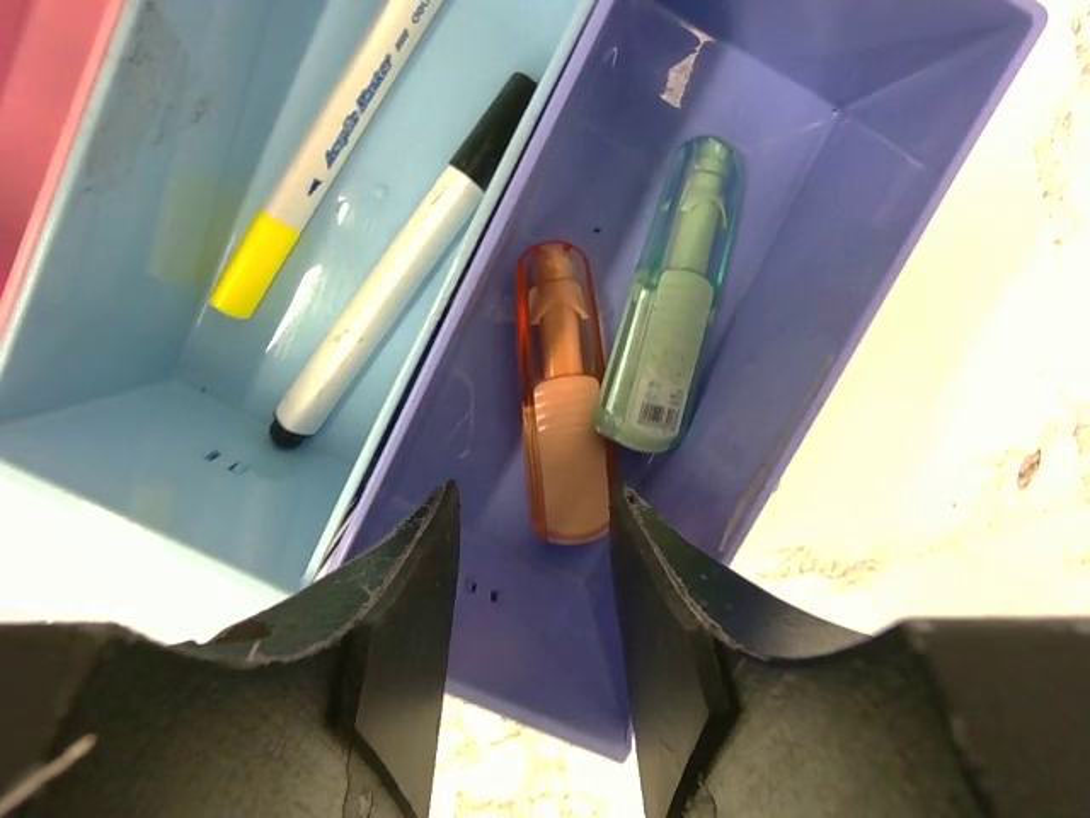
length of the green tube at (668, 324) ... 9 cm
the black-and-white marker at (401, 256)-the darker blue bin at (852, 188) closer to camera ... The darker blue bin
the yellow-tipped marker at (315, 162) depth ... 18 cm
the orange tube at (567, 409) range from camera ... 18 cm
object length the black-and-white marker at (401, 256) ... 12 cm
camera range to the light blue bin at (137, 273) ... 15 cm
